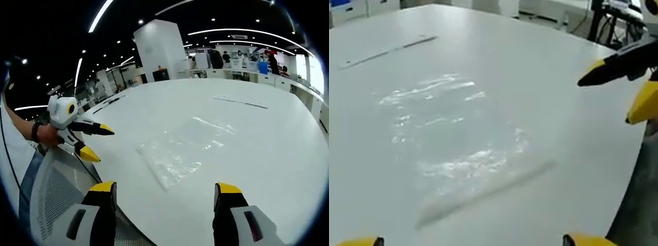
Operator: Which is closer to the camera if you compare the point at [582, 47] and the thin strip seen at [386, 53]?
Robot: The thin strip seen at [386, 53].
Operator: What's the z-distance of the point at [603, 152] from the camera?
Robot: About 28.9 cm.
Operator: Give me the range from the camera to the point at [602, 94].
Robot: About 42.3 cm.
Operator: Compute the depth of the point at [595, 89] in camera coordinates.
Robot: About 43.9 cm.
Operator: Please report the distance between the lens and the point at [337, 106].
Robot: About 32.5 cm.
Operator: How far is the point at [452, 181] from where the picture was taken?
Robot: About 23.4 cm.
